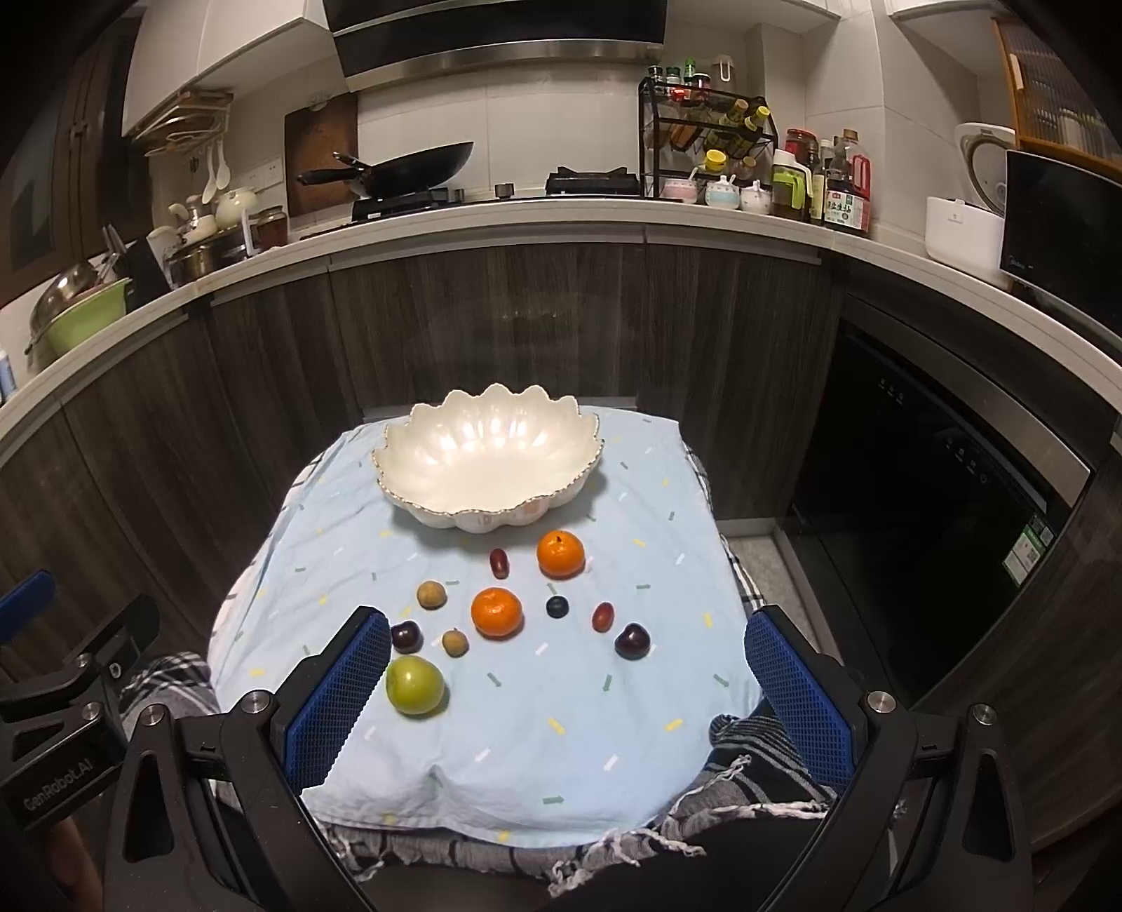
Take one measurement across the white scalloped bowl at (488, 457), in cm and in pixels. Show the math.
Real size ≈ 27.2 cm
Edges: (377, 479), (601, 437)
Size in the image = sqrt((601 - 377)^2 + (479 - 437)^2) = 228 px
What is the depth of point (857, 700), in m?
0.063
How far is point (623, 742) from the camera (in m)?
0.284
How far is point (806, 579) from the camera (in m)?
0.875
